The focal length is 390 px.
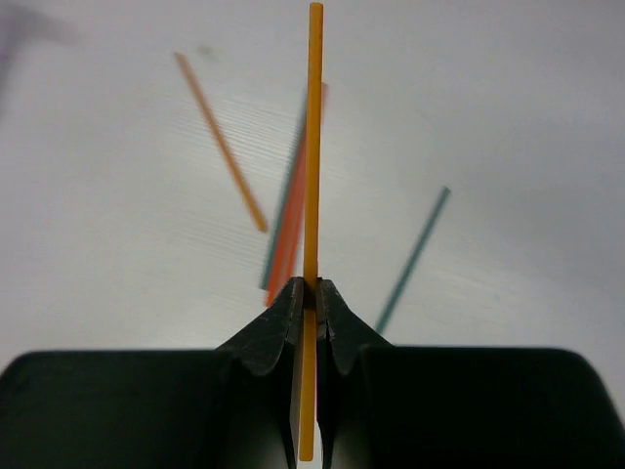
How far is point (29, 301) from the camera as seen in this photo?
14.42 inches

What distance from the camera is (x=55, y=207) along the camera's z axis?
36.9 centimetres

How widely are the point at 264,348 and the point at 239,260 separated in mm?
261

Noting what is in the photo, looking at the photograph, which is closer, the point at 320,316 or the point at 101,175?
the point at 320,316

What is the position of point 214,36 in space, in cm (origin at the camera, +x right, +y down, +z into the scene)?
(-8.8, -18.2, 35.4)

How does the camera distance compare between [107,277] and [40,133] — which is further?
[40,133]

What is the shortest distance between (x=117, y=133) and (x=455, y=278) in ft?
1.087

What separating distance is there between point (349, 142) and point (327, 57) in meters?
0.079

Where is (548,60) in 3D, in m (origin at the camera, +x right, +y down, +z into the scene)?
(0.192, -0.139, 0.306)

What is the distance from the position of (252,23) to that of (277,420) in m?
0.359

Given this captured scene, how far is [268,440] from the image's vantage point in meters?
0.063

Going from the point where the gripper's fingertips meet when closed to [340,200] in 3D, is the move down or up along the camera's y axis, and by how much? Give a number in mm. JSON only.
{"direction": "up", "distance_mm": 48}

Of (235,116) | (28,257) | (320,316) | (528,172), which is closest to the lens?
(320,316)

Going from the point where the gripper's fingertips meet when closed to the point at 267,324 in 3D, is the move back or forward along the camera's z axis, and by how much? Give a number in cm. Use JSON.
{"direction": "back", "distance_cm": 5.4}

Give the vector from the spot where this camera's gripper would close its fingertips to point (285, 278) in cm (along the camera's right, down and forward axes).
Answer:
(-2.0, 1.8, 17.7)

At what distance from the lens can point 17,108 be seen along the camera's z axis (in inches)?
15.11

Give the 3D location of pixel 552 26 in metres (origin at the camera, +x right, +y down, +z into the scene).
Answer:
(0.196, -0.166, 0.307)

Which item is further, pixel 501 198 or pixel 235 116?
pixel 235 116

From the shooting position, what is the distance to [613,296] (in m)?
0.286

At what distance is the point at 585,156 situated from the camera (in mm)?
296

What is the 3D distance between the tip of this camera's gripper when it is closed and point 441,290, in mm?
192

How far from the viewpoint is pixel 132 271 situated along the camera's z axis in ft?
1.152

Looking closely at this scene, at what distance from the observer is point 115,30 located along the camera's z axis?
372mm

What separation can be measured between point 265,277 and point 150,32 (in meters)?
0.260

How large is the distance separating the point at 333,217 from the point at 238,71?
159 mm

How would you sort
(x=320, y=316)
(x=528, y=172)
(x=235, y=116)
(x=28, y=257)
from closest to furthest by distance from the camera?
(x=320, y=316) < (x=528, y=172) < (x=235, y=116) < (x=28, y=257)

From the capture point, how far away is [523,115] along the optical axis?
306mm
